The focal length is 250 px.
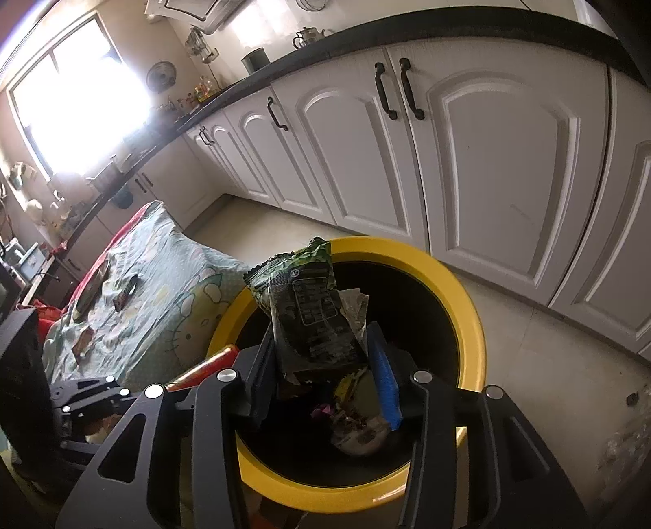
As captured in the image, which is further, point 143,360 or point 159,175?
point 159,175

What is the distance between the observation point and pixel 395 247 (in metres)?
0.25

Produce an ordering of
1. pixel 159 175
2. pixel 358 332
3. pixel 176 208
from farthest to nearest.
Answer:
pixel 176 208 > pixel 159 175 > pixel 358 332

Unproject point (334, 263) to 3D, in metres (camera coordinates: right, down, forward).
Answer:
(0.013, -0.004, 0.289)

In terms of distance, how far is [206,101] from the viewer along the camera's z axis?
1.03 metres

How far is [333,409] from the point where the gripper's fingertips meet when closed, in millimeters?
262

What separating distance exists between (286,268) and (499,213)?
49.9 centimetres

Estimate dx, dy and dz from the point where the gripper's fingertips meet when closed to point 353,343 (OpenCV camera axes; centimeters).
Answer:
(1.2, -0.3, -2.3)

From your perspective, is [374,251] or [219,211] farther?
[219,211]

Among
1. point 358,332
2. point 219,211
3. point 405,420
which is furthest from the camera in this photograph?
point 219,211

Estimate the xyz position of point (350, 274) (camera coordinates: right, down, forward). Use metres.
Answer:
(0.031, 0.009, 0.289)

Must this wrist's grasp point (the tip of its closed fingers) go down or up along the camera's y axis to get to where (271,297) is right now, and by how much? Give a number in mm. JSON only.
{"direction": "up", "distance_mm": 23}

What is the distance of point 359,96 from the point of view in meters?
0.44

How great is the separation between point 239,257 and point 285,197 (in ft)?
1.37

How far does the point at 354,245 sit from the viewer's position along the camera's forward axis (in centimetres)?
27.3

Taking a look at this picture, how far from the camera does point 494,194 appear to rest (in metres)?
0.40

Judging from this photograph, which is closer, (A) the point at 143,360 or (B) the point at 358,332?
(B) the point at 358,332

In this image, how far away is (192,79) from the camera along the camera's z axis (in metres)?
1.53

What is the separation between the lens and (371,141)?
0.53 m

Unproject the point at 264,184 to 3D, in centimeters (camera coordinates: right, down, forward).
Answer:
(-28.5, -40.1, 114.6)

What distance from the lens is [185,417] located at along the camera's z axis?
0.06 m

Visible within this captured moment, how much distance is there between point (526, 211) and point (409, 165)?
280mm

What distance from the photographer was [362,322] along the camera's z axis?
114mm

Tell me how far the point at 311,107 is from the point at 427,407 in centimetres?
67.8

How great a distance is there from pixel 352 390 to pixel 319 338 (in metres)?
0.28

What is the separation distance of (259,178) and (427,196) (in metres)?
0.85

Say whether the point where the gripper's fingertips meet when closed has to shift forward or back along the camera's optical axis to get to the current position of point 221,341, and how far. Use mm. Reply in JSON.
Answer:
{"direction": "forward", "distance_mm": 129}
